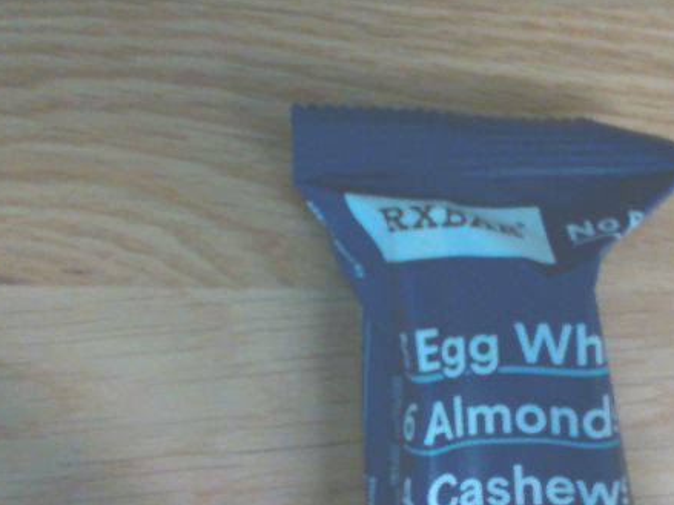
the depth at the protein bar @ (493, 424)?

I'd estimate 141 mm.

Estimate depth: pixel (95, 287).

It's 155 mm away.

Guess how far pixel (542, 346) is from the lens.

About 138 mm.

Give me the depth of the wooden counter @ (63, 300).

About 154 mm from the camera.

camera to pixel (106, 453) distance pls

Approximately 154 mm.

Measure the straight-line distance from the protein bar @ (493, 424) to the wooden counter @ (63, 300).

Roughly 73 mm.

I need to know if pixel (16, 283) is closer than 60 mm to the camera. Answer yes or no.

No.

